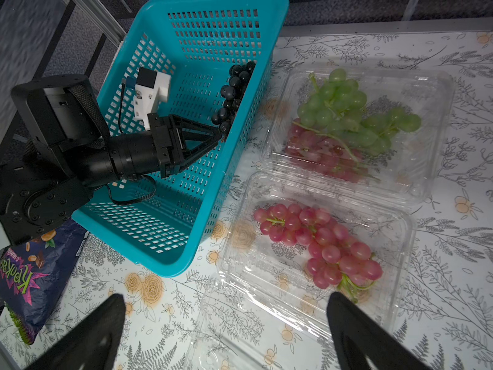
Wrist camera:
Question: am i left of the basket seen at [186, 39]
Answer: No

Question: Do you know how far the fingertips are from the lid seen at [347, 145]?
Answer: ~8.6 inches

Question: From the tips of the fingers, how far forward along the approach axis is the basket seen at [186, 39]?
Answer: ~15.2 inches

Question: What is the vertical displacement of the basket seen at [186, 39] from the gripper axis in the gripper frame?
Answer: 5.6 inches up

